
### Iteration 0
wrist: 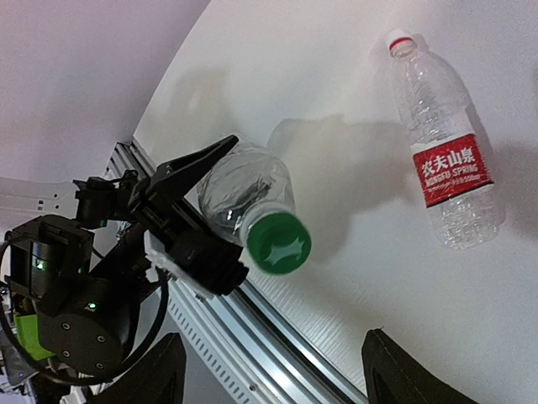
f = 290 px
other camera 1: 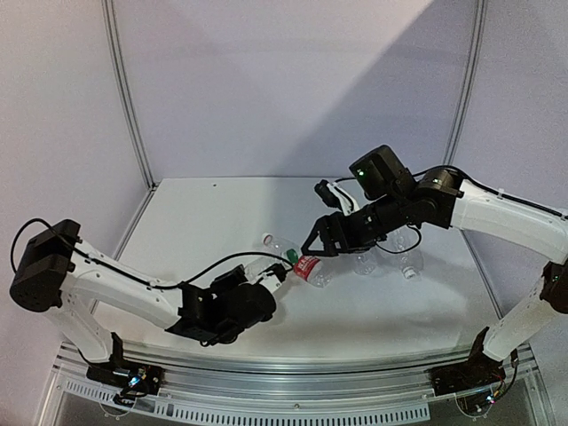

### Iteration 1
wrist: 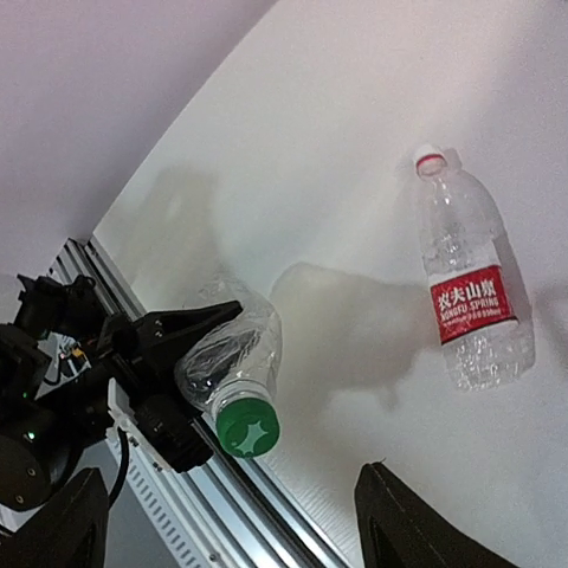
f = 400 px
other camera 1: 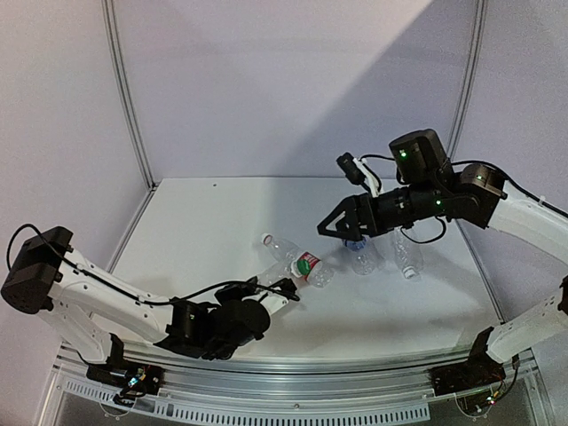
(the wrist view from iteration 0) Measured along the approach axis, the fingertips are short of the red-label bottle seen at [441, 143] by 148 millimetres.
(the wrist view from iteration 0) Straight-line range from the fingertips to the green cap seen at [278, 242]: 53 millimetres.
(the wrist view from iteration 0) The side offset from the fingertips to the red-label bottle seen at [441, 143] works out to 145 millimetres to the right.
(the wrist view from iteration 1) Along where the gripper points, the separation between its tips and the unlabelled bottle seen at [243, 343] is 163 millimetres.
